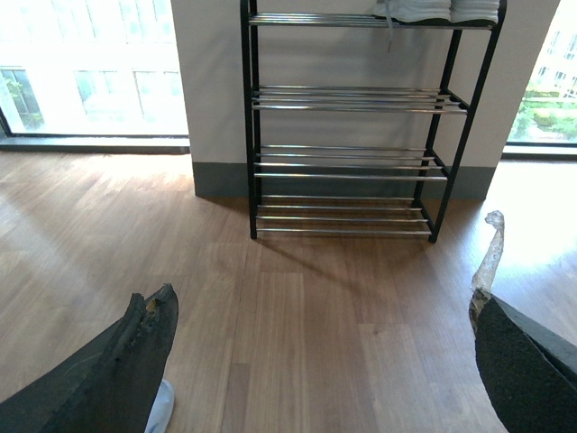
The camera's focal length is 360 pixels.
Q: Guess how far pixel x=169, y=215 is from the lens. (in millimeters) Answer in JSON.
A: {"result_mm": 1051}
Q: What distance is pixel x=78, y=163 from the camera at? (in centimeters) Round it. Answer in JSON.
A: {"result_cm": 134}
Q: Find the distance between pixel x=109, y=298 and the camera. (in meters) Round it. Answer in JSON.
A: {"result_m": 0.77}
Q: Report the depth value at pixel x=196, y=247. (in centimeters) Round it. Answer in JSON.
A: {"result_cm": 92}
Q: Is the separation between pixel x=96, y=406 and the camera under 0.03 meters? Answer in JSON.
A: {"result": false}
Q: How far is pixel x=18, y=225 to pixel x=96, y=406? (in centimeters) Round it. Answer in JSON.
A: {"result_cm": 119}
